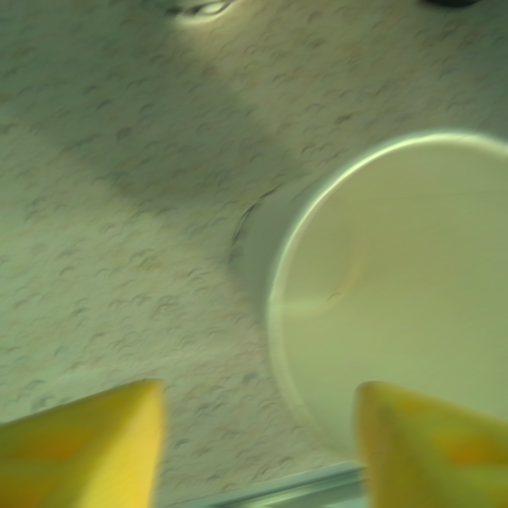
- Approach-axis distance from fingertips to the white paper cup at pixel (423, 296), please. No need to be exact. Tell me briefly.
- 70 millimetres.
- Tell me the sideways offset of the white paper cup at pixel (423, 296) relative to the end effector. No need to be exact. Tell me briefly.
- 64 millimetres right, more or less.
